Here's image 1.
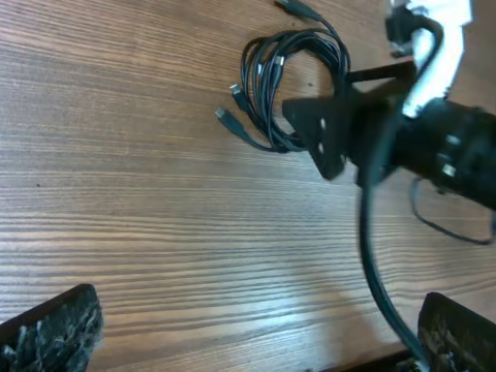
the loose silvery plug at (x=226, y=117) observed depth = 12.6in
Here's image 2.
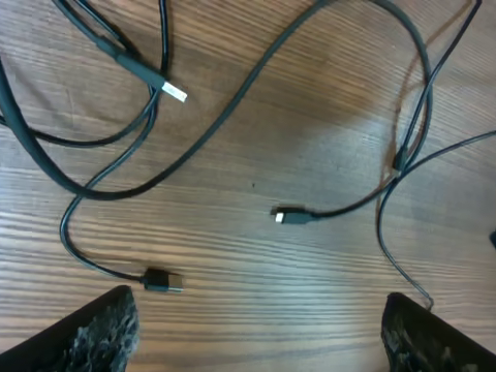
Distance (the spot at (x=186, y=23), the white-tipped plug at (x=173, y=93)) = 1.5in
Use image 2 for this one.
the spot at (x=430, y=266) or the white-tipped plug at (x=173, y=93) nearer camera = the white-tipped plug at (x=173, y=93)
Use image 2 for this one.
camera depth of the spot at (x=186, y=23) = 7.2in
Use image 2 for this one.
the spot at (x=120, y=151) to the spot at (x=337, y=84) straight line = 5.9in
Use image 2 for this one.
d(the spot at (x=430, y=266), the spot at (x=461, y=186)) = 4.1in
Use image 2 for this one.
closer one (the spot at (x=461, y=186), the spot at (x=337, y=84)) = the spot at (x=337, y=84)
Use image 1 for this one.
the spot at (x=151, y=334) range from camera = 13.0in
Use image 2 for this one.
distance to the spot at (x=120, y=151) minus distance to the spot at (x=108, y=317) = 4.8in
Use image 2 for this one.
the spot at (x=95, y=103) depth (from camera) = 7.4in
